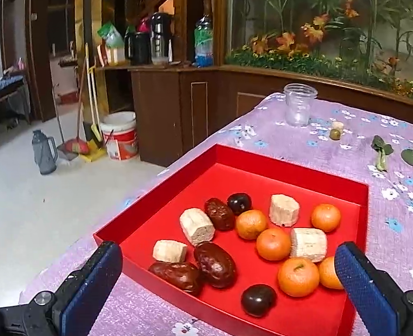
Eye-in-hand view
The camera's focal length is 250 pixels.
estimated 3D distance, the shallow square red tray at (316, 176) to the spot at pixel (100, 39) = 198.1 centimetres.
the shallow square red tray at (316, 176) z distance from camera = 31.6 centimetres.
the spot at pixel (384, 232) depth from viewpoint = 24.7 centimetres.
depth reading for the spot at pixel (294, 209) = 26.6 centimetres.
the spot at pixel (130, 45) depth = 150.3 centimetres.
